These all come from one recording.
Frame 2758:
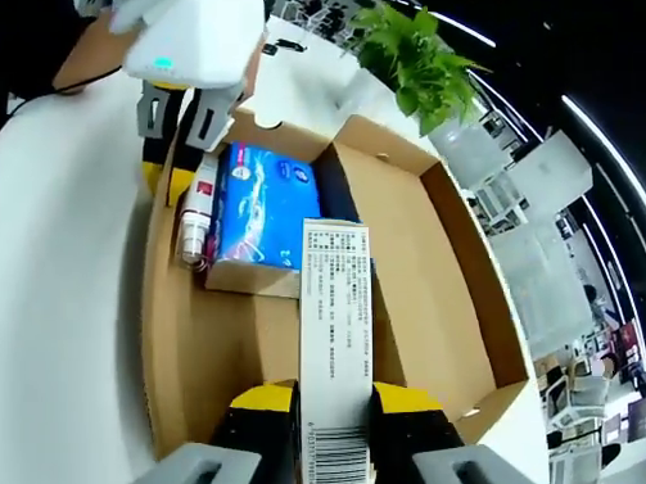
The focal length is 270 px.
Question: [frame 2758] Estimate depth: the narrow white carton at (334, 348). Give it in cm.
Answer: It's 9.3 cm away.

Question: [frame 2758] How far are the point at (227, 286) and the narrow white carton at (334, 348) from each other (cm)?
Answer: They're about 14.6 cm apart.

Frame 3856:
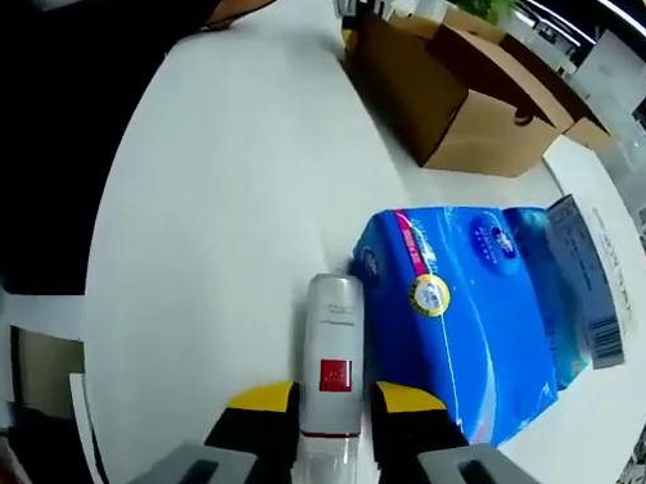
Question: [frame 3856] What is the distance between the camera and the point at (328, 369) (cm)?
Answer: The camera is 10.9 cm from the point at (328, 369).

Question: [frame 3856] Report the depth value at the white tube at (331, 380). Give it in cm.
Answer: I'd estimate 10.6 cm.

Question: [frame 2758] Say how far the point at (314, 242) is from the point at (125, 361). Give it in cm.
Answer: approx 16.6 cm

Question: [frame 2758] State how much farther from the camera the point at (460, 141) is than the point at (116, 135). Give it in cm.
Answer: 126.2 cm behind.

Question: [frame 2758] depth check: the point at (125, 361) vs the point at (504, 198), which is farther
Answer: The point at (504, 198).

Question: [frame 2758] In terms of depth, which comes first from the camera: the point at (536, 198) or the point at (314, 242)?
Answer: The point at (314, 242).

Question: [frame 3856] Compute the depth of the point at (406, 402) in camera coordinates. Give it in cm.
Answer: The camera is 8.3 cm from the point at (406, 402).

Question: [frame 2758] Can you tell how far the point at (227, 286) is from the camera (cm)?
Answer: About 21.3 cm.

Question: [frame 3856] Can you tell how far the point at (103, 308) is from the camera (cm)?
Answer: About 13.3 cm.

